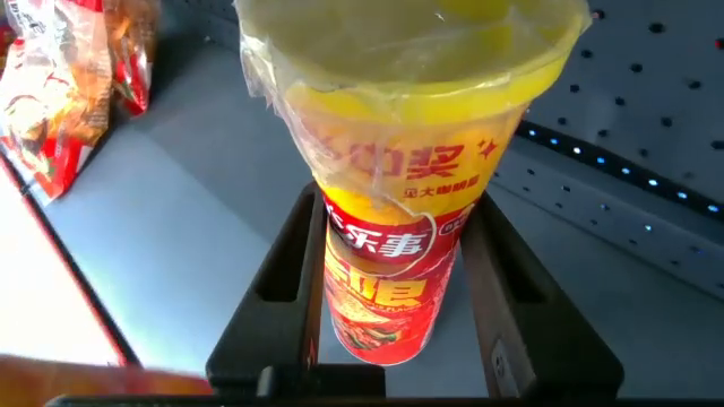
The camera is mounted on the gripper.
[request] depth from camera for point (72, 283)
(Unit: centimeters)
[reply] 35.3
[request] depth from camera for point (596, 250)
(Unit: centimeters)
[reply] 26.8
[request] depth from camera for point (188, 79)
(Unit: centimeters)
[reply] 47.5
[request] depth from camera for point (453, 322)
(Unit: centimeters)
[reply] 26.3
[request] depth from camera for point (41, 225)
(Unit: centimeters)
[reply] 40.0
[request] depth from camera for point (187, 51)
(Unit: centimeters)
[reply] 50.6
